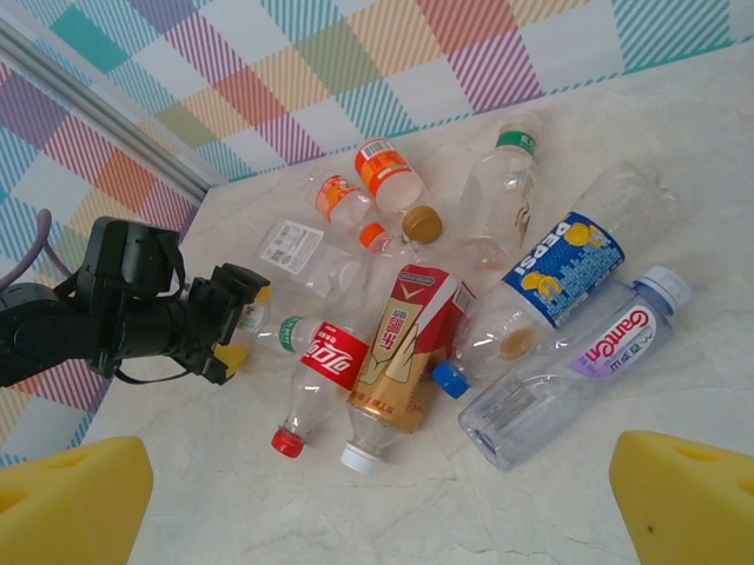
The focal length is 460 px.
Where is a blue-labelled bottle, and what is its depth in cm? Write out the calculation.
Position in the image: (616, 220)
Opposite edges: (446, 389), (657, 178)
Size in the image = √((657 - 446)² + (389 - 178)²) = 298 px
Physical size ≈ 23.5 cm
Depth = focal length × physical size / size in the image = 460 × 23.5 / 298 = 36.3 cm
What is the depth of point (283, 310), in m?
0.529
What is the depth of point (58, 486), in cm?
6.9
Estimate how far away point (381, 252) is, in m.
0.534
